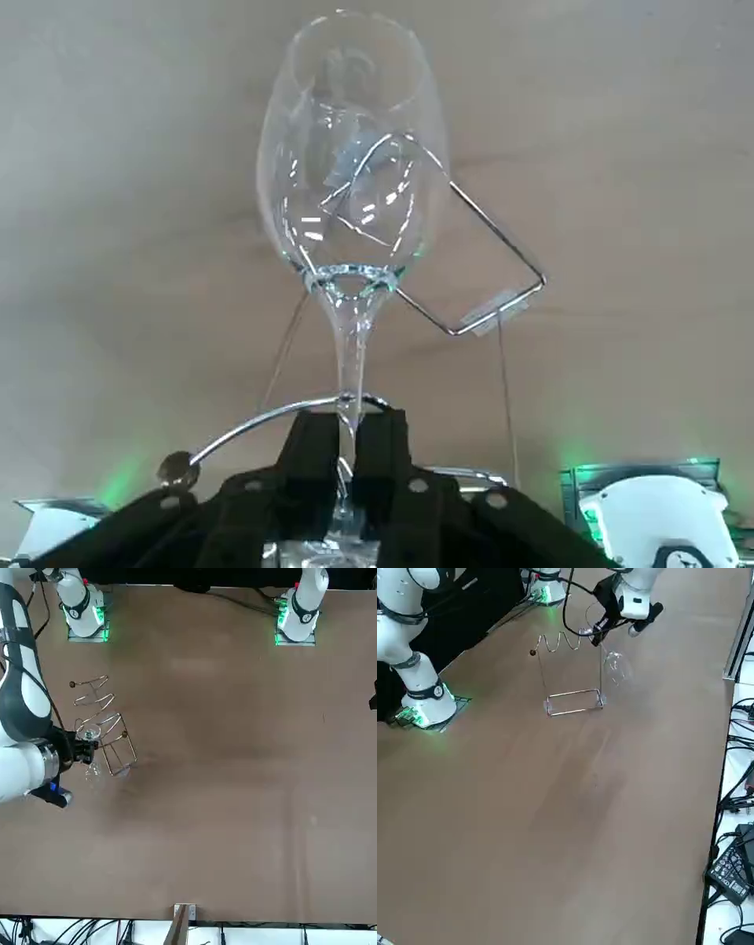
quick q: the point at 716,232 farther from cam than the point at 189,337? no
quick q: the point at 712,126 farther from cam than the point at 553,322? no
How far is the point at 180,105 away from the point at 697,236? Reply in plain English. I'd say 17.3 in.
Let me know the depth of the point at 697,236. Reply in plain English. Looks like 15.1 in.
